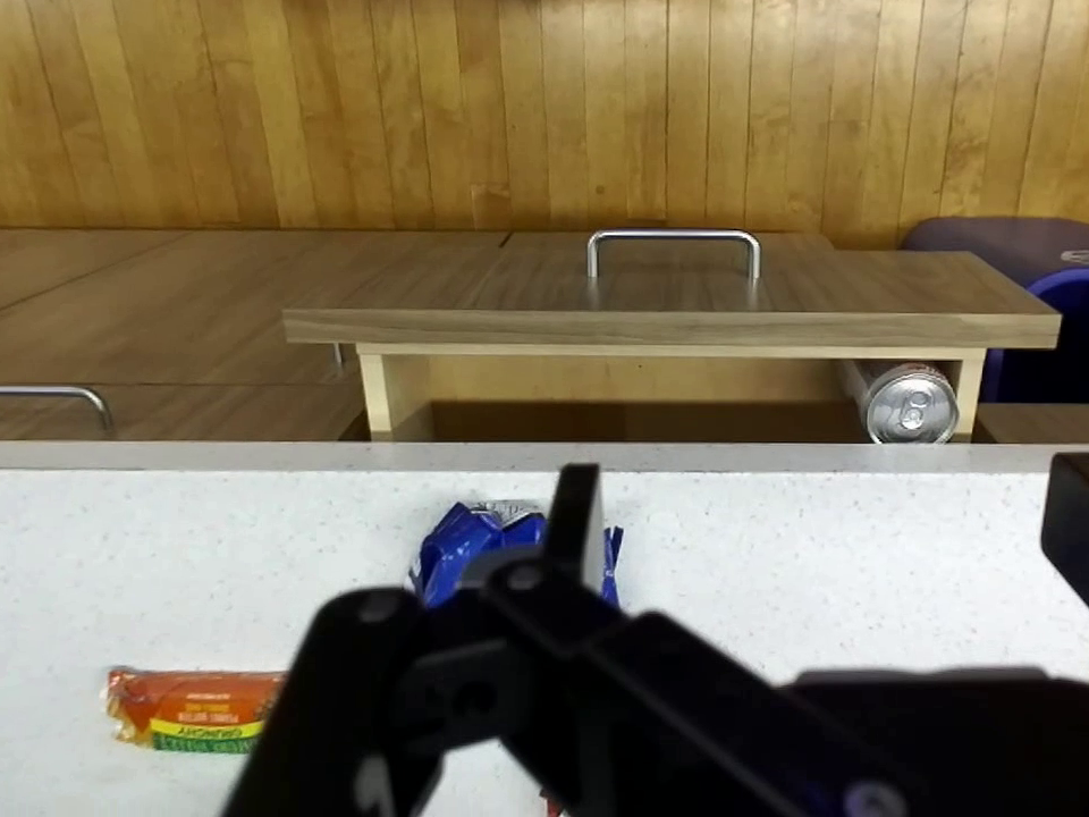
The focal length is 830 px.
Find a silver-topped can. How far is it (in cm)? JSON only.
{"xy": [901, 393], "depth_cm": 48.4}
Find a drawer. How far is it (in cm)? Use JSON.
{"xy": [159, 412], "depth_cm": 57.9}
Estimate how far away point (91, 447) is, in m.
0.461
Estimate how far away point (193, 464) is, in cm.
44.3
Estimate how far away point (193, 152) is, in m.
1.182
